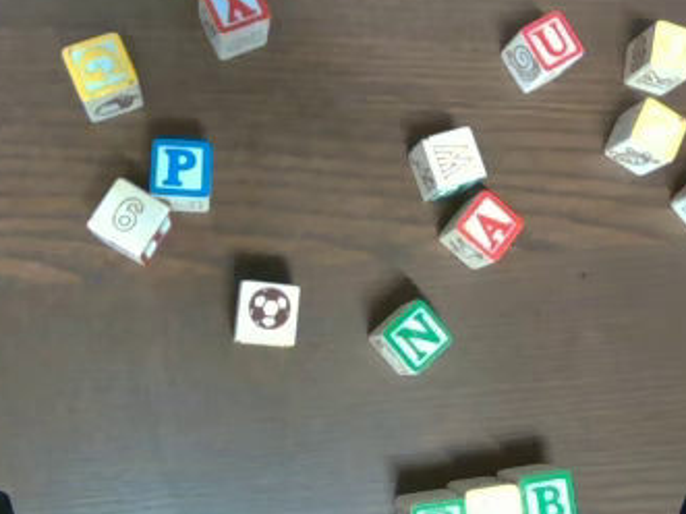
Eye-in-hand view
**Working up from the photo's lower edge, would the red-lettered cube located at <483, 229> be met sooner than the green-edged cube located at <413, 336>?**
no

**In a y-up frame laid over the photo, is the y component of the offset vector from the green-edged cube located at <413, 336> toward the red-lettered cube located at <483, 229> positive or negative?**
positive

